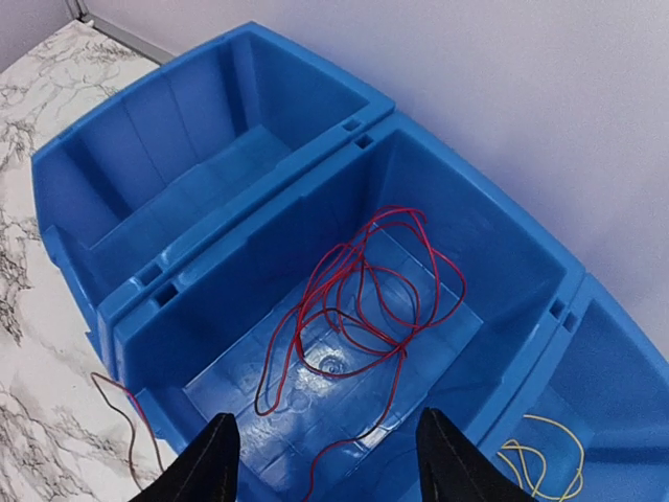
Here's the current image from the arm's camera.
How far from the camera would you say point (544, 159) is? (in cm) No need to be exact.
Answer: approx. 19 cm
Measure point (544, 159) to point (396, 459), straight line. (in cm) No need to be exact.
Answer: approx. 20 cm
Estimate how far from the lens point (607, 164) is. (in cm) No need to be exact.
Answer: approx. 16 cm
